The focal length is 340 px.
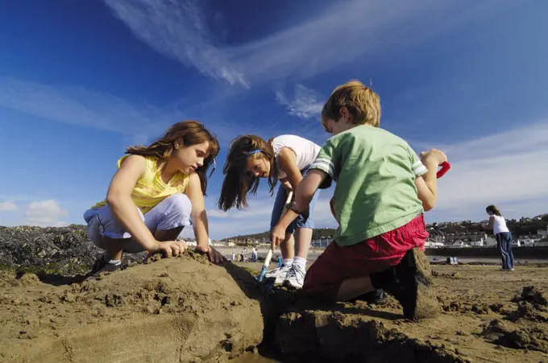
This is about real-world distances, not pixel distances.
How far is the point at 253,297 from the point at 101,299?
97 centimetres

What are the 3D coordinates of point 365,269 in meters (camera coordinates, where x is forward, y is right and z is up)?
(2.13, 0.58, -0.56)

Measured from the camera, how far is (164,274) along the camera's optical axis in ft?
7.11

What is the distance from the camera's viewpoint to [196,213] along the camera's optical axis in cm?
341

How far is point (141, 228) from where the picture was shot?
2.59 meters

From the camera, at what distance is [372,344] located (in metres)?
1.75

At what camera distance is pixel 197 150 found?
10.2ft

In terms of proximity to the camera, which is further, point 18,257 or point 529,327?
point 18,257

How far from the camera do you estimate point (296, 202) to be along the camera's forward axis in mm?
2238

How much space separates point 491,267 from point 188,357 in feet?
34.8

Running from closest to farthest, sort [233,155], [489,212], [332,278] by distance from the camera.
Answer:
[332,278] < [233,155] < [489,212]

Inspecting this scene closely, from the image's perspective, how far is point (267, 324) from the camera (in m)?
2.33

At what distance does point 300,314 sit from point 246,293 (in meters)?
0.44

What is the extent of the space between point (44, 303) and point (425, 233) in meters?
2.37

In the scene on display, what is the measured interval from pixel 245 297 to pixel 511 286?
12.4 ft

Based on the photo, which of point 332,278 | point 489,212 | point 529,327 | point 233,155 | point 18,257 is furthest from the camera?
point 489,212

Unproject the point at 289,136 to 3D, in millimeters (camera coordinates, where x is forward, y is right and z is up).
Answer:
(3965, 185, 531)

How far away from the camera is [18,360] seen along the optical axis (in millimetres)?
1349

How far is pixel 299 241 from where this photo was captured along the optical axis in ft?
12.4

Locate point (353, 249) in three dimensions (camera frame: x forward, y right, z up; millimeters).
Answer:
(2092, 493, -420)

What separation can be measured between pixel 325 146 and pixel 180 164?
5.06 ft

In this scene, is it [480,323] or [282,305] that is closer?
[480,323]
